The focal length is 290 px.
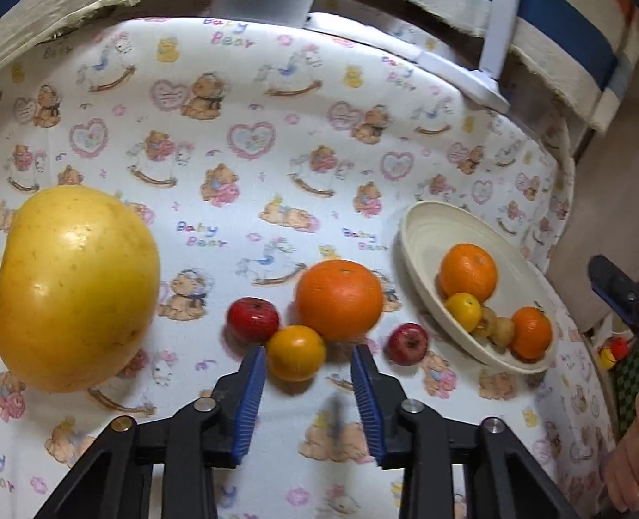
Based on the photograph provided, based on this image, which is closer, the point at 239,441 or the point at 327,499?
the point at 239,441

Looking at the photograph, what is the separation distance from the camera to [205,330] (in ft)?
0.464

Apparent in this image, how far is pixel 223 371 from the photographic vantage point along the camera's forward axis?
0.424 ft

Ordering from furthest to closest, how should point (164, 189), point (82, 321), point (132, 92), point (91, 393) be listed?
point (164, 189), point (132, 92), point (91, 393), point (82, 321)

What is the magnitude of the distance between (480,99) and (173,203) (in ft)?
0.919

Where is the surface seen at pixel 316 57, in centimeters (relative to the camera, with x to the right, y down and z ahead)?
(0.0, -14.2, 16.2)

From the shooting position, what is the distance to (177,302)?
0.147m

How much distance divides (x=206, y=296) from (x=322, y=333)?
0.236 feet

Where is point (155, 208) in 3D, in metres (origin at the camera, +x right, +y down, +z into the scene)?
(-0.124, -0.041, 0.188)

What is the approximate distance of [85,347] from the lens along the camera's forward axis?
0.066 meters

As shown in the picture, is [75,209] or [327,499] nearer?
[75,209]

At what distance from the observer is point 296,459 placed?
0.108m

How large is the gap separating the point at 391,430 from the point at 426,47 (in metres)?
0.383

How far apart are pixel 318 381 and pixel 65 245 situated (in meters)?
0.132

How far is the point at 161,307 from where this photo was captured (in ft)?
0.465

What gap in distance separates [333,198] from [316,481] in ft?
0.697

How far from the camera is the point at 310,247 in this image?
0.212 metres

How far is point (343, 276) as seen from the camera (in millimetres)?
147

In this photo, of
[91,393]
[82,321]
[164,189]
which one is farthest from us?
[164,189]

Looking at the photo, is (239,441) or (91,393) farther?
(91,393)

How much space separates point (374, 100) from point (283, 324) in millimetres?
180

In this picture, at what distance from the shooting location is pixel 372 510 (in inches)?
3.79

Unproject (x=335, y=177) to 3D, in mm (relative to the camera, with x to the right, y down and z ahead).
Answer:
(14, -71, 239)
